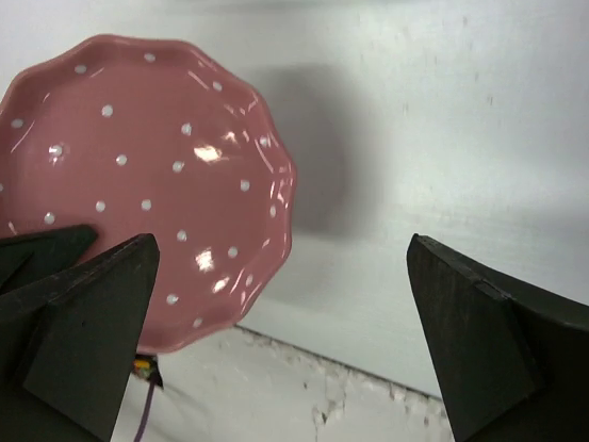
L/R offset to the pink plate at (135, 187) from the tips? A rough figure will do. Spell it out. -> Ninety-four millimetres to the left.
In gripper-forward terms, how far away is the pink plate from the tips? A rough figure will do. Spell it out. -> Ninety-three millimetres.
